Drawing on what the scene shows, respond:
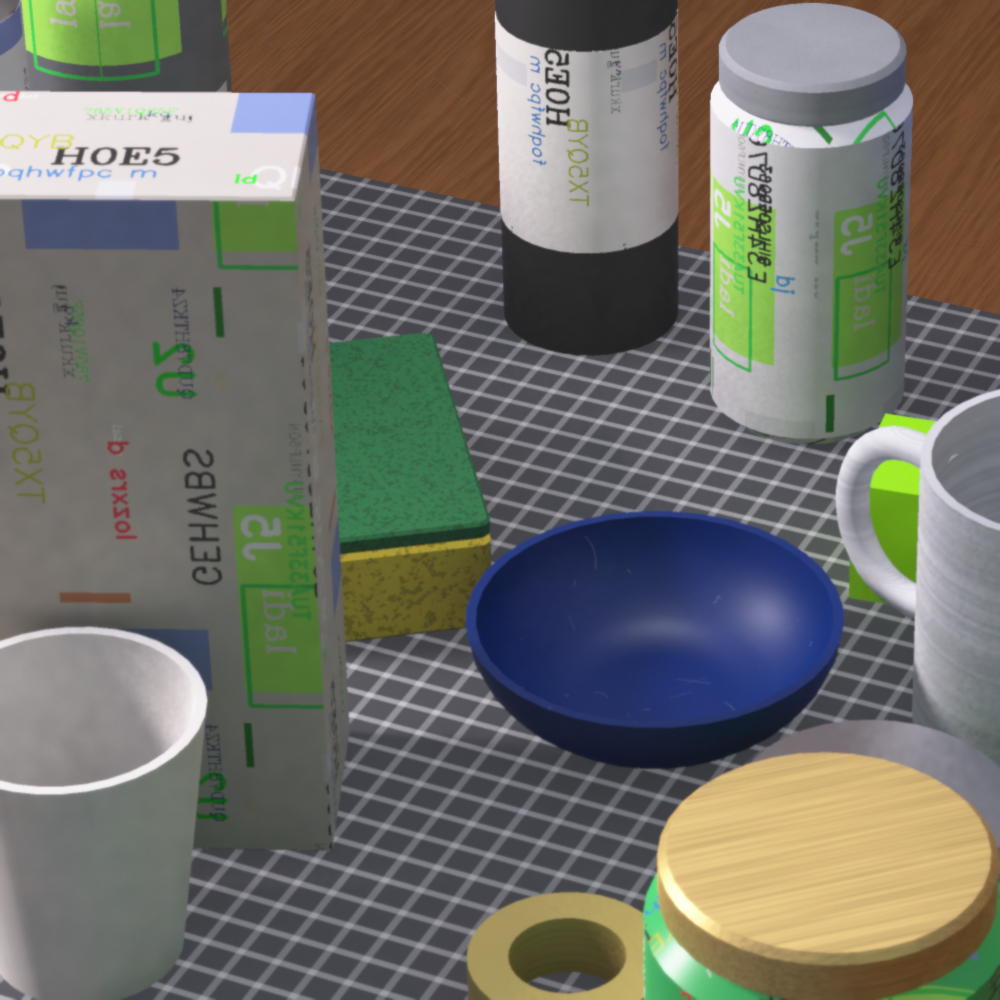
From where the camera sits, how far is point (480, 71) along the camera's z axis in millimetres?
3127

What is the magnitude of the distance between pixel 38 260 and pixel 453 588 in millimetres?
231

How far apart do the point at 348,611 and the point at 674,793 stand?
12.4 centimetres

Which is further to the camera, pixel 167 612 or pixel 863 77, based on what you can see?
pixel 863 77

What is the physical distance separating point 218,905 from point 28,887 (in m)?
0.080

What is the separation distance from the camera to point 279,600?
3.948ft

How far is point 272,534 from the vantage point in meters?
1.191

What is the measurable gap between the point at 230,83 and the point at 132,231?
38.0cm

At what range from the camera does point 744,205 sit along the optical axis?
137.9 centimetres

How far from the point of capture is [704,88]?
10.160 ft

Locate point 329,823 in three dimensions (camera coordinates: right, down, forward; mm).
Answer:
(-49, 92, 1245)

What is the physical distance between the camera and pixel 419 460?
53.16 inches

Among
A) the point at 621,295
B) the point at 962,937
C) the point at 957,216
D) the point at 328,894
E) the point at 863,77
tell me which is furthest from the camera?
the point at 957,216

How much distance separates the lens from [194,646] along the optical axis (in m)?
1.214

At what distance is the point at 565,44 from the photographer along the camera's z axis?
1.410 metres

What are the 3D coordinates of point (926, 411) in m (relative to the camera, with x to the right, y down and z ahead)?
(0.140, -0.029, 1.440)

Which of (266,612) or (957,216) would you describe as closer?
(266,612)
